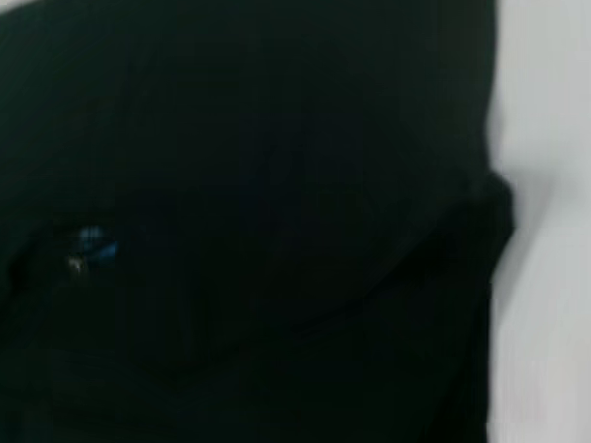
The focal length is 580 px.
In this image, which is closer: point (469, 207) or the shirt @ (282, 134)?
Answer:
point (469, 207)
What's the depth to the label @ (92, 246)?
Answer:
roughly 0.417 m
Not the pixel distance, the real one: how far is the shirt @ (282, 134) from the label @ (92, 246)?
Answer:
roughly 0.159 m
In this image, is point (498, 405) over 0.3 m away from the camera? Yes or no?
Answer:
no
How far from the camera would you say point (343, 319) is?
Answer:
roughly 0.298 m
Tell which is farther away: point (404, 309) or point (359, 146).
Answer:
point (359, 146)
